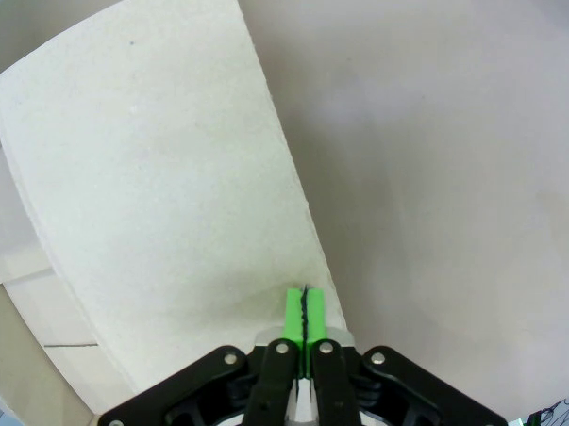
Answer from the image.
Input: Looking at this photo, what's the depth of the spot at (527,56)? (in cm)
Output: 16.1
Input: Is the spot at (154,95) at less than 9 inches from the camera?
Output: yep
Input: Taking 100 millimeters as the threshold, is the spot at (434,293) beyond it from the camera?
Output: yep
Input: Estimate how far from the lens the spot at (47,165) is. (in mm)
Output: 123
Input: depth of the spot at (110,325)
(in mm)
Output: 149
